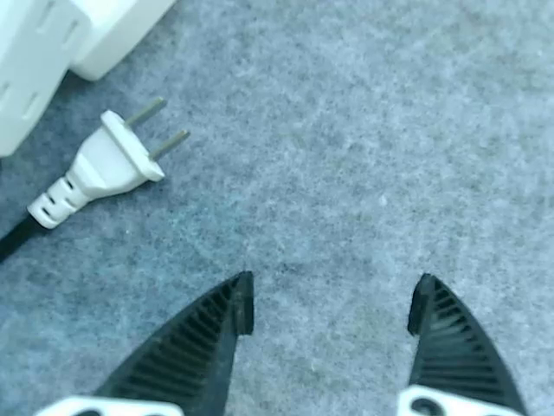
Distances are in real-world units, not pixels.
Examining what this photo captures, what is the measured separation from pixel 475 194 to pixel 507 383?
75mm

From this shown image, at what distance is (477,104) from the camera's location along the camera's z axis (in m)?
0.141

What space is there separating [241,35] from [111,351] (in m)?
0.112

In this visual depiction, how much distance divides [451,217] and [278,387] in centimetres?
8.2

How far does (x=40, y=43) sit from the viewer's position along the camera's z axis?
3.59 inches

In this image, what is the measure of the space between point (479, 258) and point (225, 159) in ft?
0.310

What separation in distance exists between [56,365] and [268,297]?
0.225 feet

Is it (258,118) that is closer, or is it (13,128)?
(13,128)

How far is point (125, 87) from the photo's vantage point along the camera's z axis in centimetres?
12.8

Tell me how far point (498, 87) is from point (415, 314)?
9.0cm

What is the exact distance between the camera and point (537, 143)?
5.60 inches

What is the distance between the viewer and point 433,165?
137mm

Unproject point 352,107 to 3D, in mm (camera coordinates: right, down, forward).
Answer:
(23, -35, 135)

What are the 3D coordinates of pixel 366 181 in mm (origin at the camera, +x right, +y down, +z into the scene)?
(27, -9, 134)

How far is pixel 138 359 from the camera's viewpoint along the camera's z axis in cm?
8.4

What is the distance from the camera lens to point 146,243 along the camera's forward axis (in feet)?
0.413

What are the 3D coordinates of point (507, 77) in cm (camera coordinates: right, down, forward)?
(8.1, -4.8, 14.3)

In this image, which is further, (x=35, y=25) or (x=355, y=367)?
(x=355, y=367)

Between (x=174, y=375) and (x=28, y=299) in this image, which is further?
(x=28, y=299)

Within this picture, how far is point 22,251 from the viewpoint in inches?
4.79

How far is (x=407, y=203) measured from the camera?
0.444 ft
